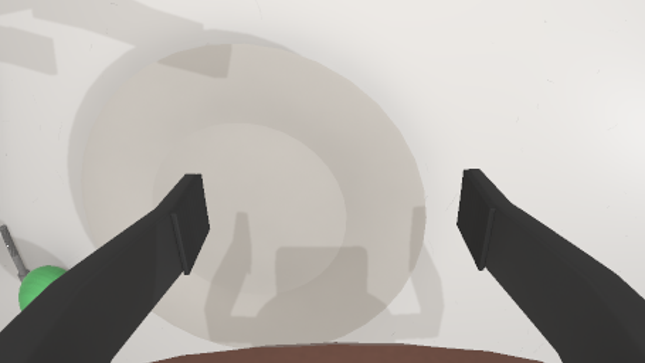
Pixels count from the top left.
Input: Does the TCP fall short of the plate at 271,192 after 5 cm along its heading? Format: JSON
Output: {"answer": true}
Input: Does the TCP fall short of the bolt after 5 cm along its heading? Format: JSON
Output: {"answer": true}
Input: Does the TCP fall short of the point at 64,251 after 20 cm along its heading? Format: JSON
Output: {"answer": false}
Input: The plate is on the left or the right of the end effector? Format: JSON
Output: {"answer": "left"}
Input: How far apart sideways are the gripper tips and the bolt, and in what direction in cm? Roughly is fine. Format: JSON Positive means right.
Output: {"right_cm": -27}
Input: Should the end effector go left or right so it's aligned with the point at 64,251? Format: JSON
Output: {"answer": "left"}
